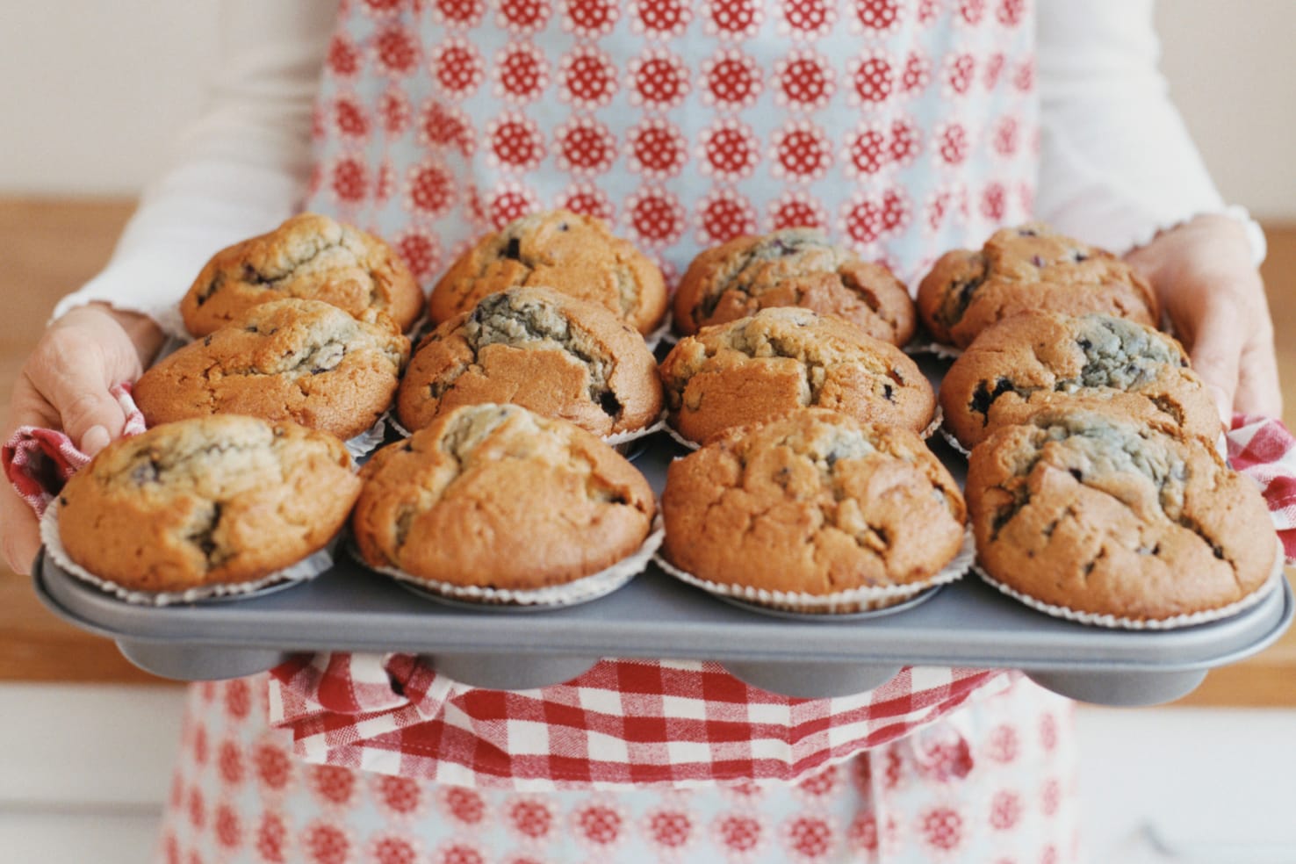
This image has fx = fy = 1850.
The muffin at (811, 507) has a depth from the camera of 45.3 centimetres.
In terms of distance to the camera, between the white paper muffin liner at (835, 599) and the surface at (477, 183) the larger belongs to the surface at (477, 183).
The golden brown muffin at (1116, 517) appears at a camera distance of 45.2 centimetres.
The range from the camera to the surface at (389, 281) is 57.7 centimetres.
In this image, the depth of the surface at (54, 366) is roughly 53.0 centimetres.
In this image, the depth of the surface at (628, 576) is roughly 44.9 centimetres.
